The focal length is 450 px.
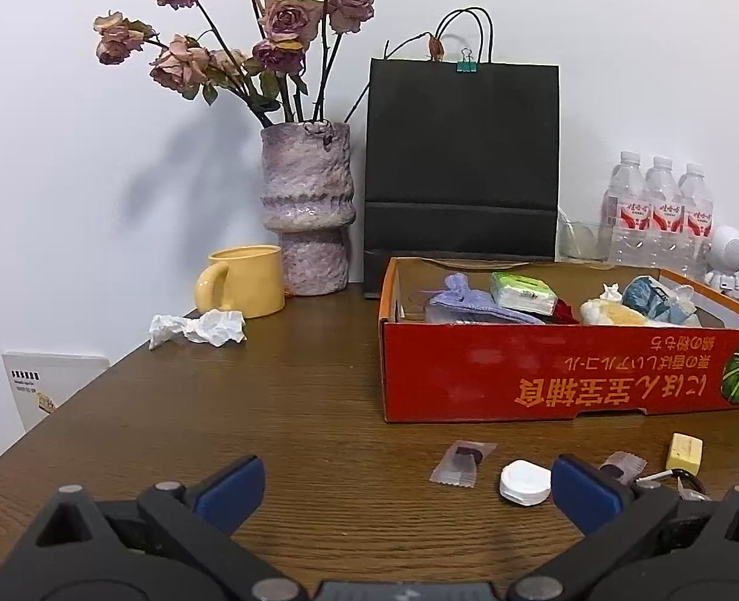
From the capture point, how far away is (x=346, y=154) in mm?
603

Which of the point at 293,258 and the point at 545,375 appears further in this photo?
the point at 293,258

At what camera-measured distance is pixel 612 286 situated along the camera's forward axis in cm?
42.3

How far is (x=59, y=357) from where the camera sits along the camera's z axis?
2.788 feet

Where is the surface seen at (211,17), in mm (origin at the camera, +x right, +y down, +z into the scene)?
(-283, -497, 639)

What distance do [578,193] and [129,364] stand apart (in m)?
0.658

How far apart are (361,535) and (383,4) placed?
0.713 metres

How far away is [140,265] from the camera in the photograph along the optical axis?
774 mm

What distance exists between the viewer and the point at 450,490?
0.220 metres

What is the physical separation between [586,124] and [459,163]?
0.250 metres

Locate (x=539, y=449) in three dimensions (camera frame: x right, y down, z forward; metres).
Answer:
(0.103, 0.090, 0.250)

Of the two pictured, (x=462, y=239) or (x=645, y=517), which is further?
(x=462, y=239)

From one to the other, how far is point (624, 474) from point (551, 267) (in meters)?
0.304

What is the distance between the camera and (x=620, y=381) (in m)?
0.267

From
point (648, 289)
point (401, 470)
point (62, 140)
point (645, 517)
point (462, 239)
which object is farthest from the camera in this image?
point (62, 140)

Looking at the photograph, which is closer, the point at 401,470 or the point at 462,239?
the point at 401,470

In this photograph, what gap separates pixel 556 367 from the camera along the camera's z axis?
267 millimetres

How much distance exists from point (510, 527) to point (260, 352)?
300mm

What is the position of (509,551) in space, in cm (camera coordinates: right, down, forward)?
(6.2, 11.2, 17.3)

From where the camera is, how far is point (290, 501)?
0.718 ft

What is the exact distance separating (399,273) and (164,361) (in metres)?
0.262

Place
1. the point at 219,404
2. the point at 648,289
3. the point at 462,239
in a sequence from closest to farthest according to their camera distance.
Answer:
the point at 219,404 < the point at 648,289 < the point at 462,239

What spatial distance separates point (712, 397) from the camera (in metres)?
0.264
